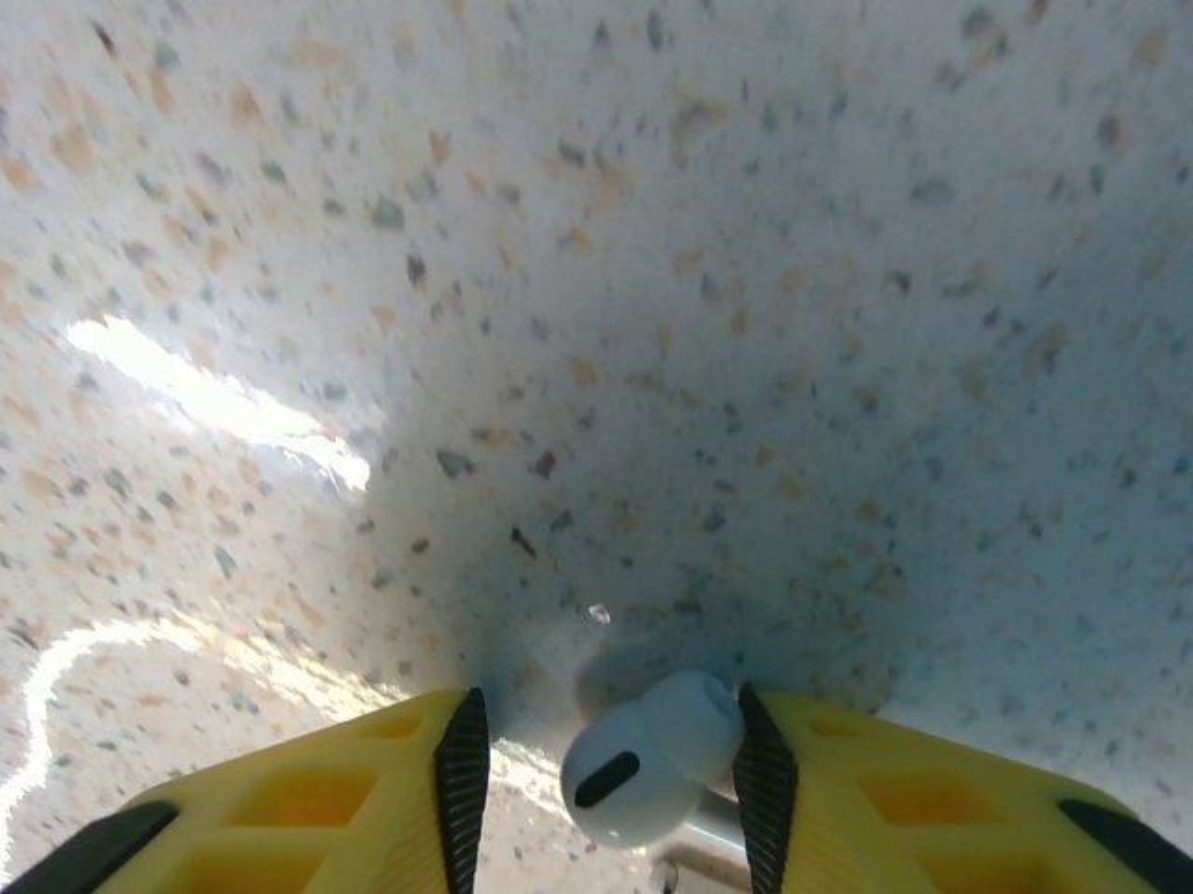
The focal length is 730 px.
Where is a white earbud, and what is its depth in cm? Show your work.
Location: (636, 773)
Edge pixels: (570, 815), (739, 709)
Size in pixels = √((739 - 570)² + (815 - 709)²) = 199 px
Actual size ≈ 2.3 cm
Distance = focal length × actual size / size in pixels = 730 × 2.3 / 199 = 8.4 cm
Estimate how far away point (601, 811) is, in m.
0.082
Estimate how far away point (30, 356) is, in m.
0.078
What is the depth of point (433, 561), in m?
0.086
